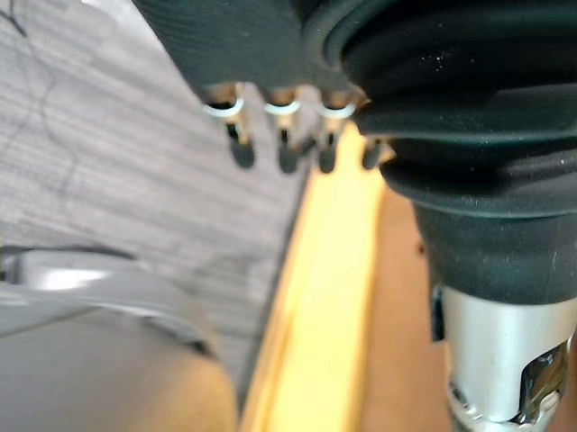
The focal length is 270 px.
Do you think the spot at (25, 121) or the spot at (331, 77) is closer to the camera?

the spot at (331, 77)

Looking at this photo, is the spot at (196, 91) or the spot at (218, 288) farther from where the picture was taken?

the spot at (218, 288)

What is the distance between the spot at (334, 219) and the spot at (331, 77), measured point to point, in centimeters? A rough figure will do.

43 centimeters

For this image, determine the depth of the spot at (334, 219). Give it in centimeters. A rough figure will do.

51 centimeters

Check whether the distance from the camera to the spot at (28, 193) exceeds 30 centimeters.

yes

